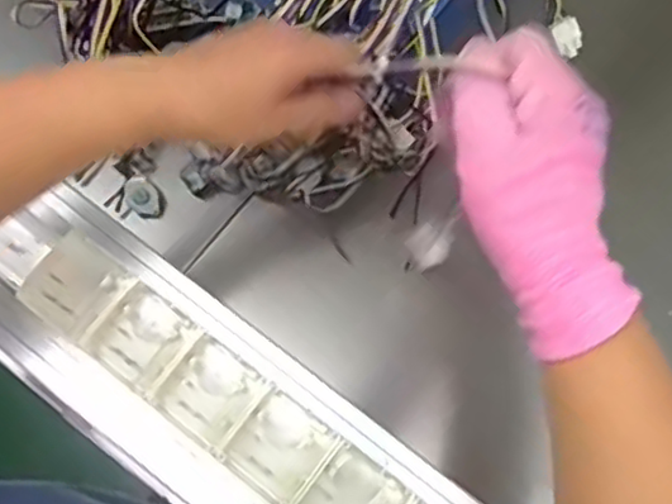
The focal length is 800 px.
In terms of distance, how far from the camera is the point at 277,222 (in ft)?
2.493

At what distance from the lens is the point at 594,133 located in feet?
1.135

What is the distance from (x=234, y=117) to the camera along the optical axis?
41.0cm

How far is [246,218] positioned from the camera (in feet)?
2.480

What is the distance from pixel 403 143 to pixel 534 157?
0.908 feet

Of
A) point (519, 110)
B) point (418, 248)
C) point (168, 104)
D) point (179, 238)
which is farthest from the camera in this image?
point (179, 238)

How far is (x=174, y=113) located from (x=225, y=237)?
375mm

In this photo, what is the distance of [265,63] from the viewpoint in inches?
16.23

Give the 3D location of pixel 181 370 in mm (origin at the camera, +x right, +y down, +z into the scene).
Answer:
(-88, 67, 456)

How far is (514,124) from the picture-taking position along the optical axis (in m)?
0.346

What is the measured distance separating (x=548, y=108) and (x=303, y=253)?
445mm

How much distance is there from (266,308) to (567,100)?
489 millimetres

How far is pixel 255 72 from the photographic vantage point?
1.342 feet

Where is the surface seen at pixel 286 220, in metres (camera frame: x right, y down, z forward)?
(-0.047, -0.029, 0.757)

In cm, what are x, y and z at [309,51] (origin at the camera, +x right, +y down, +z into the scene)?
(-1.4, -10.7, 42.7)

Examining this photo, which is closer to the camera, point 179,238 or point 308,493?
point 308,493

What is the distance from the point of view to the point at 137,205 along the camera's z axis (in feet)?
2.056

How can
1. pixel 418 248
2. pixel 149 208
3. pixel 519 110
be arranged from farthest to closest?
pixel 149 208 → pixel 418 248 → pixel 519 110

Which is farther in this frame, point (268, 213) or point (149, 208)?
point (268, 213)

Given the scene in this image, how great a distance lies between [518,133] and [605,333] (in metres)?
0.091

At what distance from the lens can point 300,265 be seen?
0.768 meters

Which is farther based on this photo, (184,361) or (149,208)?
(149,208)

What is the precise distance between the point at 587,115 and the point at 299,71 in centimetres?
15.3
